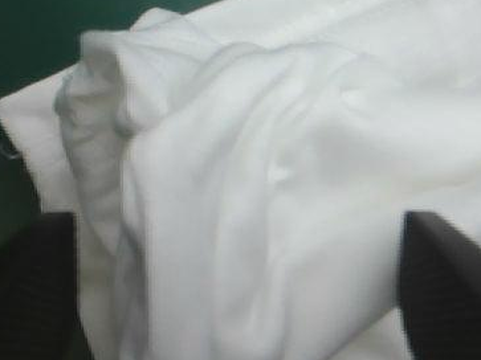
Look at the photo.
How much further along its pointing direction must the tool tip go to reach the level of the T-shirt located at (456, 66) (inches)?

3.1 inches more.

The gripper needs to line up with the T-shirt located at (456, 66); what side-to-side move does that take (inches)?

2.5 inches right.

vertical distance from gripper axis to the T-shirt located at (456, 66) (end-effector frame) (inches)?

I'd say 0.4 inches up.

